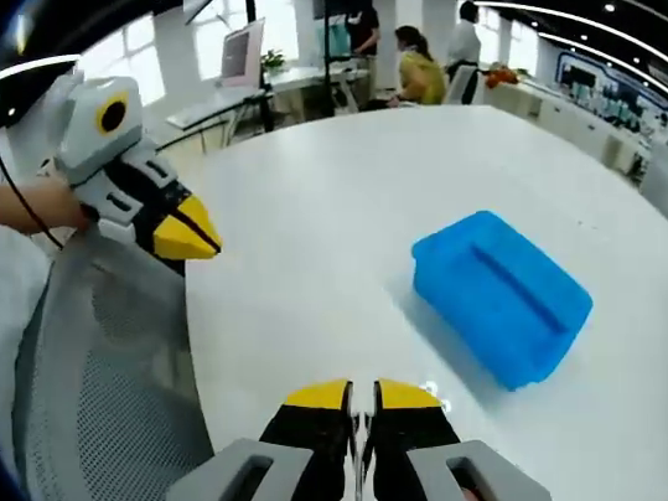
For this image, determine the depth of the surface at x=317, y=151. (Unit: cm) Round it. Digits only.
53
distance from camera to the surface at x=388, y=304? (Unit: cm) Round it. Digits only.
25
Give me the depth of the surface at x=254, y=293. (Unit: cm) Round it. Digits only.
28
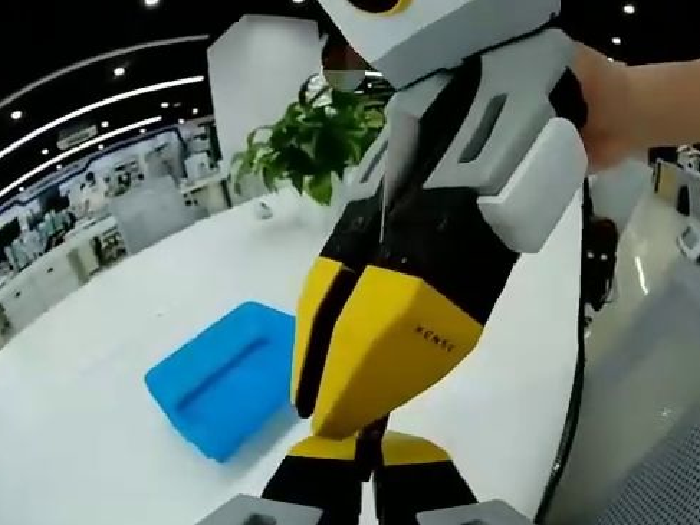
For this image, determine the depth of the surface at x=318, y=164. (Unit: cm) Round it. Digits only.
63
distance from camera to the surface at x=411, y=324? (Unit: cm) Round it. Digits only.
6
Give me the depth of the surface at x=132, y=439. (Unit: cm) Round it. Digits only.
23
